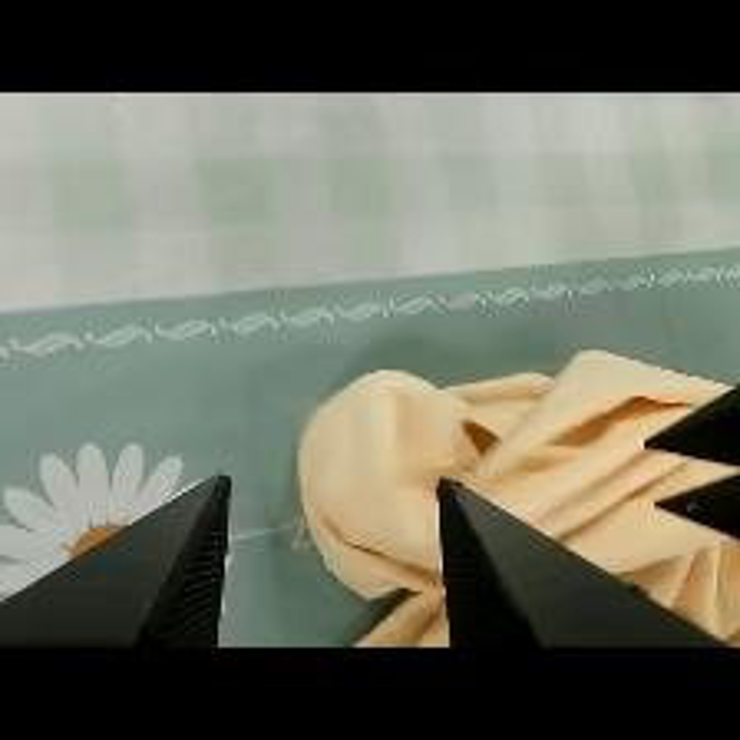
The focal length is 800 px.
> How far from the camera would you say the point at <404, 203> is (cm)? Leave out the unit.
48.6
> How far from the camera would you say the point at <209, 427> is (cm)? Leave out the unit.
41.4
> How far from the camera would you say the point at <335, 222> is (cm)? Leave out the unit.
46.5
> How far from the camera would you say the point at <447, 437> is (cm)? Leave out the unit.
43.3
